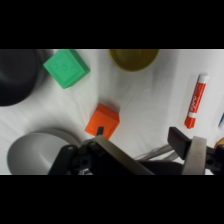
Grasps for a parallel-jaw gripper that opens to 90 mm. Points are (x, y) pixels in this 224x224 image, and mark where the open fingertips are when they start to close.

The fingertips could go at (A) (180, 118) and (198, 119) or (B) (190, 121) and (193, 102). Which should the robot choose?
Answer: A

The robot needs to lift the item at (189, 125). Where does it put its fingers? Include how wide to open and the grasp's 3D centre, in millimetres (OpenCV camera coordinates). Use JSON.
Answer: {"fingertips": [[187, 101], [202, 103]], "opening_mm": 36, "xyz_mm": [189, -25, 277]}

